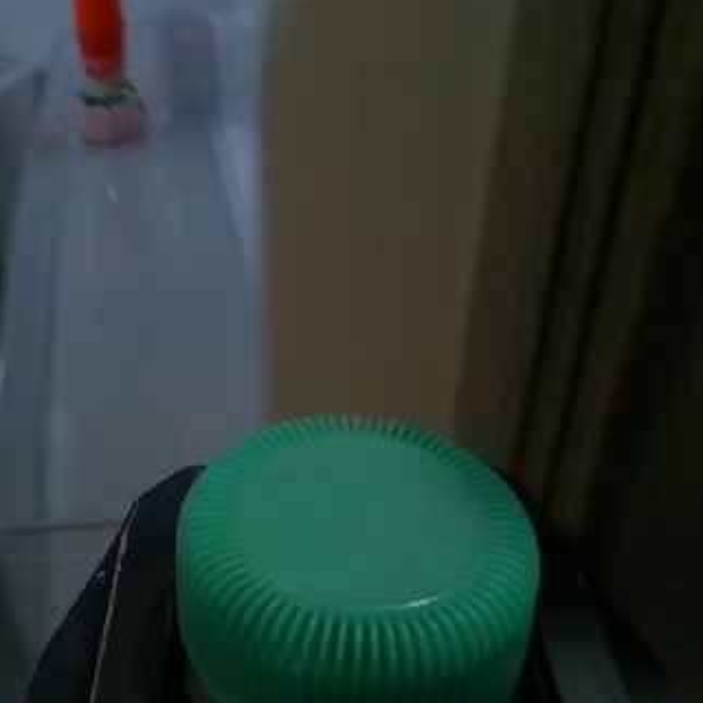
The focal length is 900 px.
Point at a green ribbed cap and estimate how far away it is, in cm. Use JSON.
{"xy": [359, 556], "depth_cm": 6.6}
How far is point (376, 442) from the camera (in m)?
0.078
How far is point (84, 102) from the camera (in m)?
0.473
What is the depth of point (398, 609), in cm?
6.1
